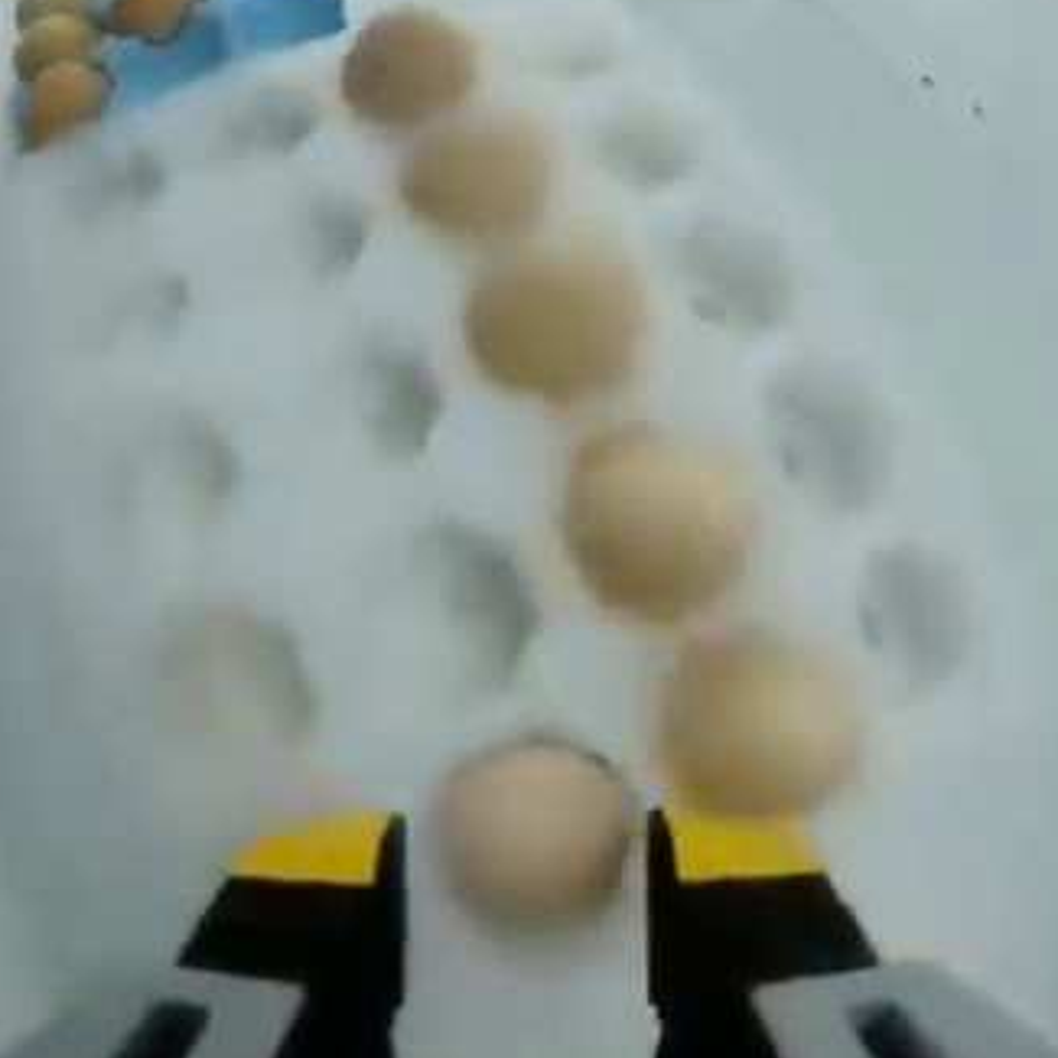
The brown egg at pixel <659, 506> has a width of 4.0 cm.
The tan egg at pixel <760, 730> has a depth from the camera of 12.7 cm.
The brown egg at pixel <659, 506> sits 13.8 cm from the camera.
